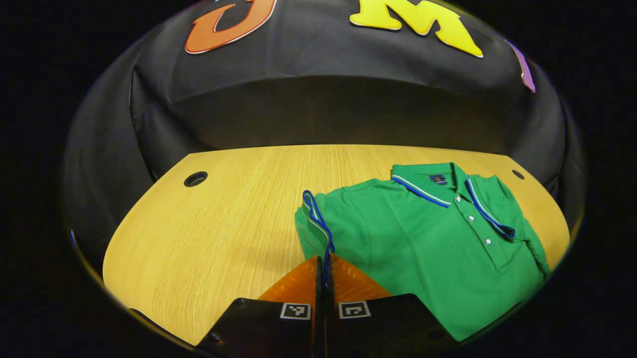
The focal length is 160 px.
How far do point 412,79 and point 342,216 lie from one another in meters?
0.294

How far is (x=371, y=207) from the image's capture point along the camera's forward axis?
173mm

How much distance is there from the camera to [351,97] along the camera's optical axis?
0.233 metres

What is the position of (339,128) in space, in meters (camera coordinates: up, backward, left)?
(0.109, -0.276, -0.039)

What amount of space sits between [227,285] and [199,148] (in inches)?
13.69

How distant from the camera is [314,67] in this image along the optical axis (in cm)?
19.8

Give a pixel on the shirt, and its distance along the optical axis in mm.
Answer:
[423, 238], 130 mm

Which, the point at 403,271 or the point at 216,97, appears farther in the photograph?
the point at 216,97

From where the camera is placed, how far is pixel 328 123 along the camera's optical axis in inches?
10.55

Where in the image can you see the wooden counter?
(223, 218)

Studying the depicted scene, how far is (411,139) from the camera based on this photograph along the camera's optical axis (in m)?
0.287

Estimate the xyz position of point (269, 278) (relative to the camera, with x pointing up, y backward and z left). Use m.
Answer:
(-0.101, -0.114, 0.043)

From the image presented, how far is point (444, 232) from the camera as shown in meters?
0.129

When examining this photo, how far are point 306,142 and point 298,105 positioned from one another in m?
0.086

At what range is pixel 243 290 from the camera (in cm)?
10.1

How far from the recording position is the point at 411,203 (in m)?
0.172

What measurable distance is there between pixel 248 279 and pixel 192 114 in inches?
14.33

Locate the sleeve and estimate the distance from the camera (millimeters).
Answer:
(313, 223), 157 millimeters

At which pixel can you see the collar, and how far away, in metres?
(438, 184), 0.183 metres

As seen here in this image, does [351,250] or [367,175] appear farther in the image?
[367,175]

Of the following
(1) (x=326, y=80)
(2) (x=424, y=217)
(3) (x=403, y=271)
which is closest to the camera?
(3) (x=403, y=271)
